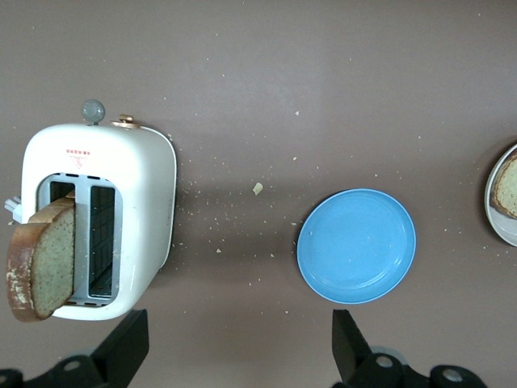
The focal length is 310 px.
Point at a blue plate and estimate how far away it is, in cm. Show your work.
Position in the image: (358, 238)
Edge pixels: (297, 246), (415, 246)
Apparent span = 415 - 297 = 118 px
True span ≈ 20.0 cm
Distance from the camera = focal length × true span / apparent span = 310 × 20.0 / 118 = 52.5 cm
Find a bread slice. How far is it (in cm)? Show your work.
Position in the image: (40, 255)
Edge pixels: (38, 319), (42, 209)
Apparent span = √((42 - 38)² + (319 - 209)²) = 110 px
True span ≈ 10.2 cm
Distance from the camera = focal length × true span / apparent span = 310 × 10.2 / 110 = 28.7 cm
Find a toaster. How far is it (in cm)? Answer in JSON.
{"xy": [117, 165], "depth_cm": 32.4}
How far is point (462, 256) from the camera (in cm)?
55.6
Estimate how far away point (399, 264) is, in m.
0.535
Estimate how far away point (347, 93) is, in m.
0.486
